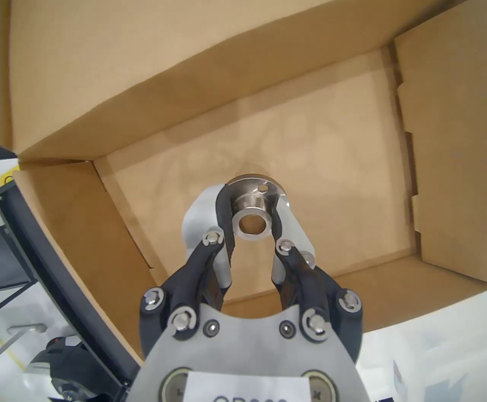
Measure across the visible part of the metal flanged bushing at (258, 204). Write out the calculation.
Physical size ≈ 4.7 cm
Edges: (255, 174), (263, 238)
Apparent size = √((263 - 255)² + (238 - 174)²) = 64 px
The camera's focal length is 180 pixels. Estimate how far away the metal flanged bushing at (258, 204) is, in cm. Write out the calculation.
Depth = focal length · physical size / apparent size = 180 · 4.7 / 64 = 13.2 cm
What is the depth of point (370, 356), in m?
0.229
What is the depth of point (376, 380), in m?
0.248
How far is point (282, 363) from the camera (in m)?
0.051
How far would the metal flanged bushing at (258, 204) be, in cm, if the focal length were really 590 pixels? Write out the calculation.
Depth = focal length · physical size / apparent size = 590 · 4.7 / 64 = 43.3 cm
